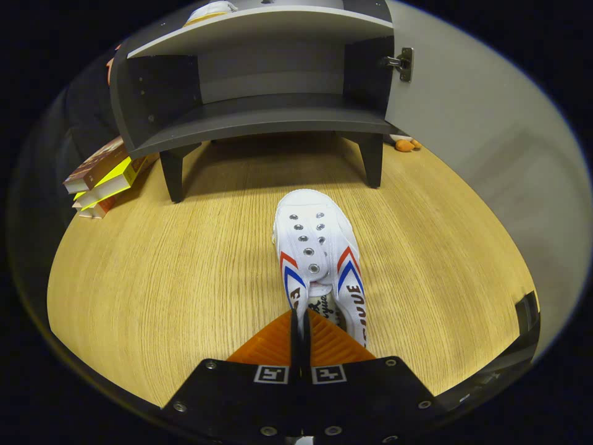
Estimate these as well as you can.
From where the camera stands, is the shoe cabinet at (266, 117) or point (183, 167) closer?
The shoe cabinet at (266, 117).
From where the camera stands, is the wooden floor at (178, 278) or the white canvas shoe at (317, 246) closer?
The white canvas shoe.
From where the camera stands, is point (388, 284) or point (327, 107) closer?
Point (388, 284).
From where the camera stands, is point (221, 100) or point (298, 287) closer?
Point (298, 287).
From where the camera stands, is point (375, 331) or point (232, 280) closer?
Point (375, 331).
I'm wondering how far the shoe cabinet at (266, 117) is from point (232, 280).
204 mm.
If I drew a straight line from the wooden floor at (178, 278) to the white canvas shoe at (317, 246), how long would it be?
153 mm.
